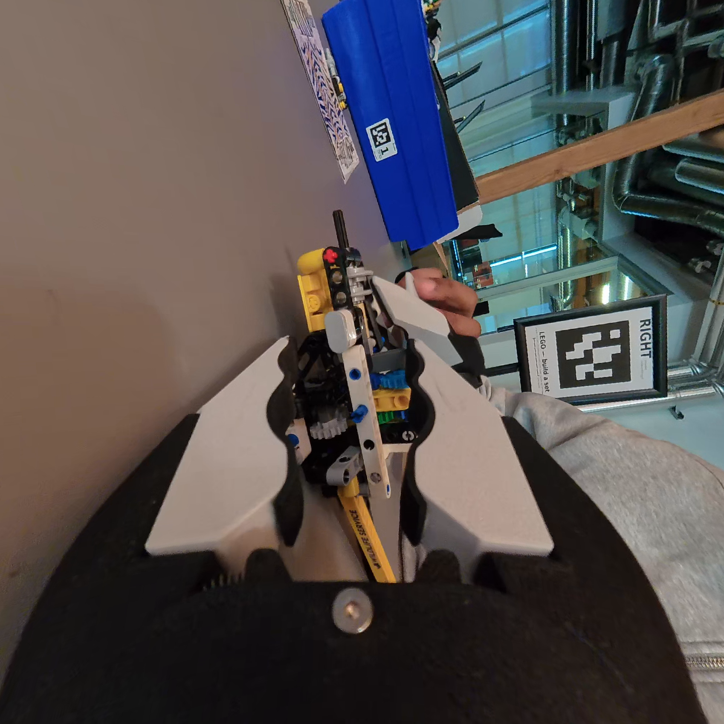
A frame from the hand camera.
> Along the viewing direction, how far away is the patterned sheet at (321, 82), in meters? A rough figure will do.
0.34 meters
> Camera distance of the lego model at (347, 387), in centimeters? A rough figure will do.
15 centimeters
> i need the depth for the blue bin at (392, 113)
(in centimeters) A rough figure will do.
44 centimeters
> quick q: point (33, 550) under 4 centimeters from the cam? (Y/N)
N
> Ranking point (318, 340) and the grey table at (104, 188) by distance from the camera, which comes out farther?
Point (318, 340)
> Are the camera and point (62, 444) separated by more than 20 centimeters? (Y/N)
N
